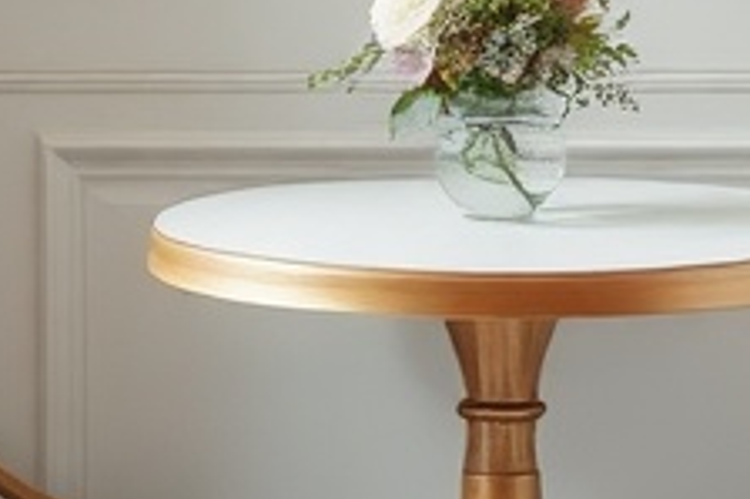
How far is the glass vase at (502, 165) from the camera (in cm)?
288.9
